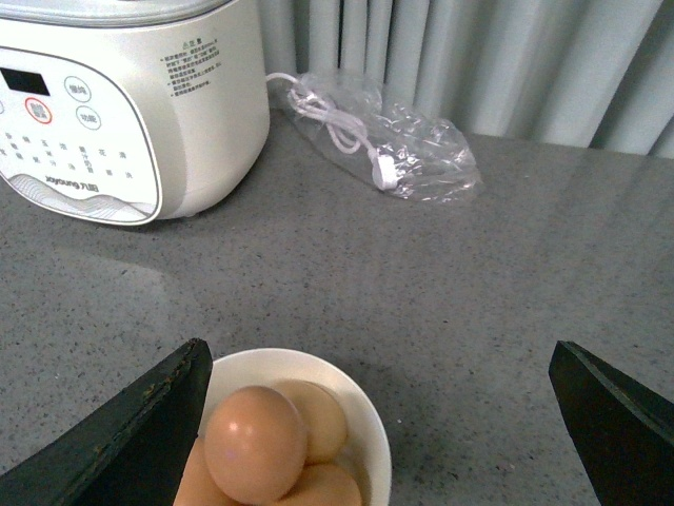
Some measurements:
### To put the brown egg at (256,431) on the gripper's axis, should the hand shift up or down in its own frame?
down

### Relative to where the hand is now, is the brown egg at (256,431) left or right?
left

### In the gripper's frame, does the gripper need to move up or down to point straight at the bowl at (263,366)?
down

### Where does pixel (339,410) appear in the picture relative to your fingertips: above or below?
Below.

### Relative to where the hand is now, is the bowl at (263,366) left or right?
left

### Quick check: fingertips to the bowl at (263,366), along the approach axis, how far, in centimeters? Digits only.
9.5

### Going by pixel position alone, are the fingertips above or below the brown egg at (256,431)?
Above.

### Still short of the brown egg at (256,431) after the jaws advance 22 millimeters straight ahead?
Yes.

